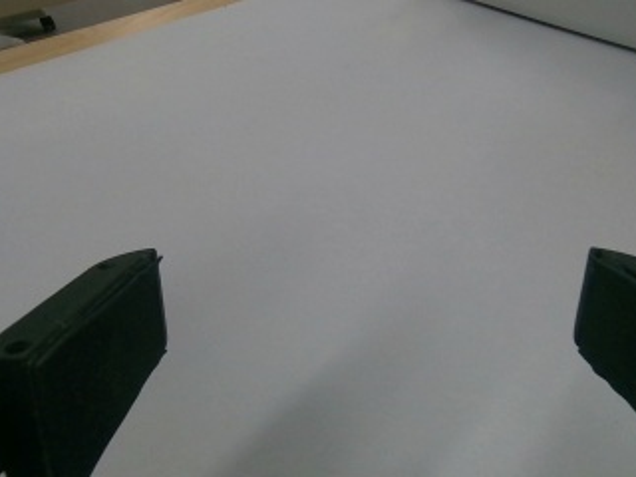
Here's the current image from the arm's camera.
how far behind the point at column 493, row 352, depth-wise, is the point at column 227, row 44 in centimetres? Leave out the unit.
Answer:
18
I'd like the distance from the camera to the point at column 227, row 64. Answer in centimetres. Leave out the unit.
Answer:
32
What's the z-distance of the point at column 581, row 384 from the camera in centimetres? Leave out the unit.
Answer:
15
Work out how far the point at column 328, row 291 is from the camera's viewpoint. Answer in centimetres. Leave out the unit.
Answer:
18
i need the depth for the point at column 114, row 42
Answer in centimetres. Leave out the unit.
Answer:
35
What distance is the point at column 601, row 225 from the camera at in centimetres? Leave out the unit.
Answer:
21
Can you measure the point at column 328, row 291 to the point at column 114, row 42 in centimetres? Leave out the unit.
Answer:
30
What's the straight distance from the point at column 581, row 384 over to the point at column 601, row 225 in centimetres? Leave out the unit.
Answer:
9
